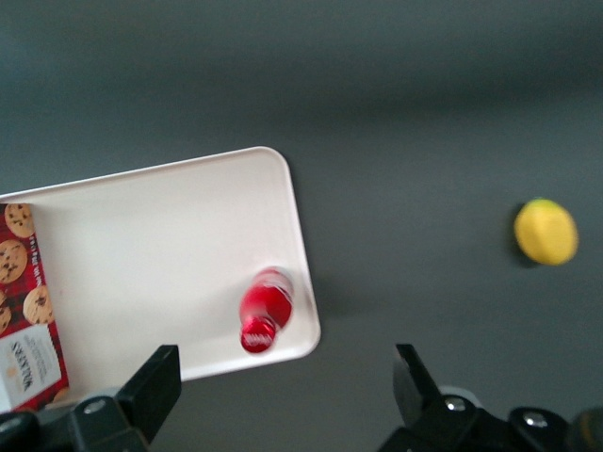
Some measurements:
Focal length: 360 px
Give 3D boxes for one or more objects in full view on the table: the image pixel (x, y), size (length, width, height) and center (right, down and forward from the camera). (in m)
- yellow lemon: [545, 231], [0.082, 0.059, 0.046], [0.300, 0.006, 0.448] m

